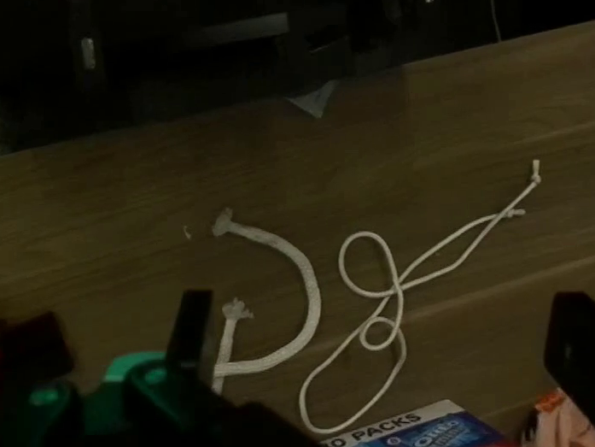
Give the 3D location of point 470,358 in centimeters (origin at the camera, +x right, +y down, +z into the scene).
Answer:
(21.4, 16.7, 78.7)

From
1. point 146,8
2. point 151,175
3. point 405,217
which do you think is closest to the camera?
point 146,8

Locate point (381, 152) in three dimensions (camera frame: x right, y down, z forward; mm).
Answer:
(94, -81, 719)

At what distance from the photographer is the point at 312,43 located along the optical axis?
0.611 metres

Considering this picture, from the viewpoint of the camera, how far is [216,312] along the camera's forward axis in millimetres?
685

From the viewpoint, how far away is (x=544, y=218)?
2.596 feet

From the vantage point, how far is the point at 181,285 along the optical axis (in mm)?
672

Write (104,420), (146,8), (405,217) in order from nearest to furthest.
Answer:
1. (104,420)
2. (146,8)
3. (405,217)

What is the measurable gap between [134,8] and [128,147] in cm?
22.1

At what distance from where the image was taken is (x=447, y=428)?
2.506 ft

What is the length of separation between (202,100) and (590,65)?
47.8 centimetres

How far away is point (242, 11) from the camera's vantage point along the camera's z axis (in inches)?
18.37

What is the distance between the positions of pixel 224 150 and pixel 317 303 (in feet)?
0.661

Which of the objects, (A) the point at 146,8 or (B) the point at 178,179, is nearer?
(A) the point at 146,8

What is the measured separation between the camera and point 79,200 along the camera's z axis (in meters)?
0.632

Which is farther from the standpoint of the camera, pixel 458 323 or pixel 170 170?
pixel 458 323

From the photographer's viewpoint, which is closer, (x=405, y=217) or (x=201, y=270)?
(x=201, y=270)

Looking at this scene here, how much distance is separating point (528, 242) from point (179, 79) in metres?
0.467

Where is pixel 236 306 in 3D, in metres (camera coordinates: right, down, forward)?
(-0.067, 0.091, 0.686)

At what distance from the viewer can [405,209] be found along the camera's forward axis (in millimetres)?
735

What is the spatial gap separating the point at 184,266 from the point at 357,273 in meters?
0.199

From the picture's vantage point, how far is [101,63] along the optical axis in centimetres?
39.3

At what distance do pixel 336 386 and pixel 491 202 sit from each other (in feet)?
0.943
